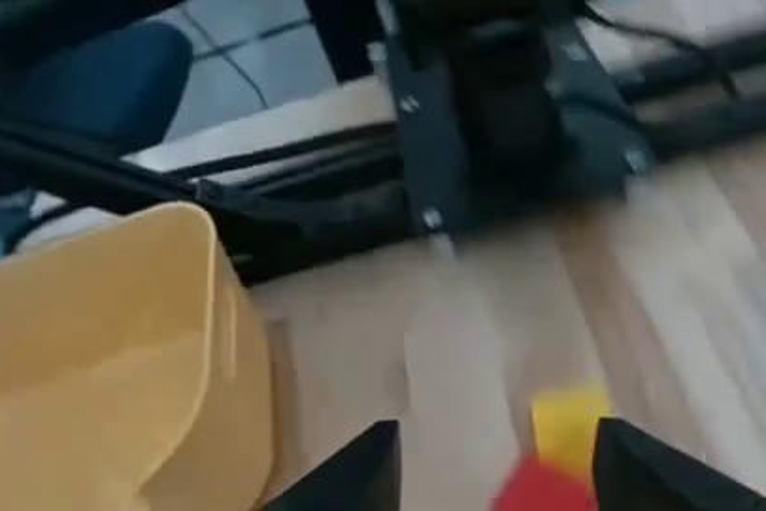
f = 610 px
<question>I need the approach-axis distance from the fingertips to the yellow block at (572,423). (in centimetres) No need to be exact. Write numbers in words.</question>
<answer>twelve centimetres</answer>
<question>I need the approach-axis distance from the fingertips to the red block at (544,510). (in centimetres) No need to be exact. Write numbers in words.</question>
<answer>eight centimetres</answer>
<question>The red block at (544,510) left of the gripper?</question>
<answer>no</answer>
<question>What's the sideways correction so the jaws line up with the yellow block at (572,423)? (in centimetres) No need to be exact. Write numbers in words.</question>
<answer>right by four centimetres</answer>
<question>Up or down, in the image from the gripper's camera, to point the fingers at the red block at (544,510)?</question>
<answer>down</answer>
